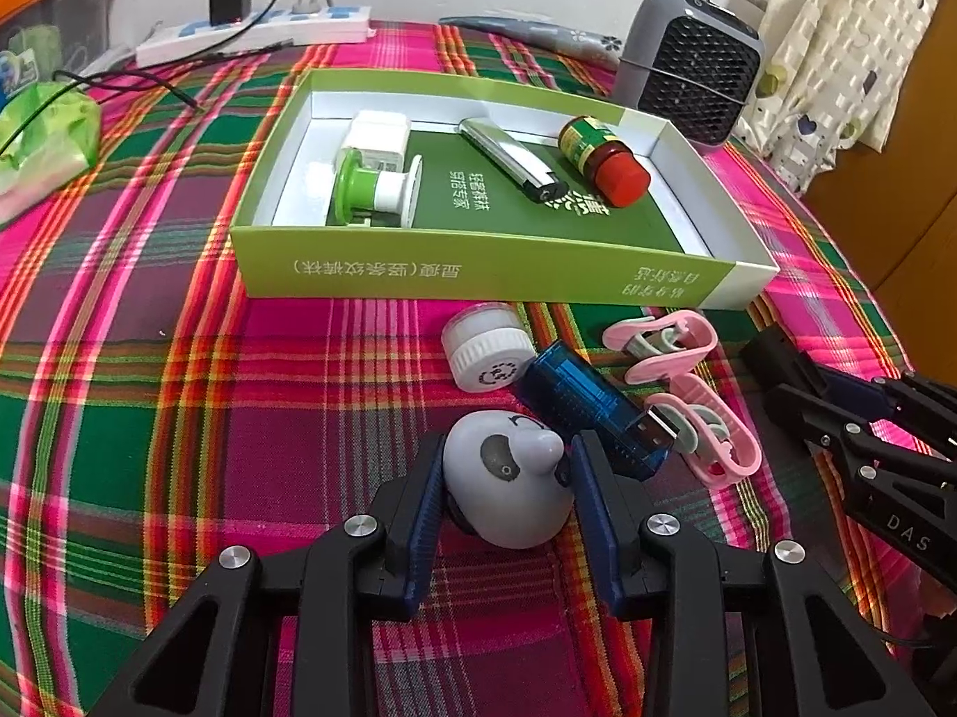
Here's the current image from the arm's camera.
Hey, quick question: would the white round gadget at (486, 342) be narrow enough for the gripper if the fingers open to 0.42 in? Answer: No.
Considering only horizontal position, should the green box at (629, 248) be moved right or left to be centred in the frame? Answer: left
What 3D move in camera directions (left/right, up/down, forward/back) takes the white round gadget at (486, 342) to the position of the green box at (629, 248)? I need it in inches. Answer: right: 2.1, up: 1.4, forward: 1.0
